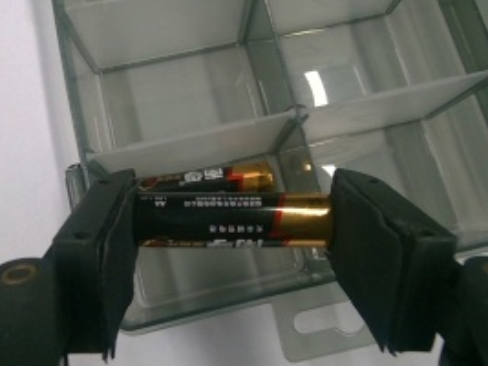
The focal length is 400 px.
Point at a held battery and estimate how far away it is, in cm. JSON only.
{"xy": [227, 220], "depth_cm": 8.4}
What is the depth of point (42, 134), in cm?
16.0
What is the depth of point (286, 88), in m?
0.124
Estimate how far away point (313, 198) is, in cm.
8.7
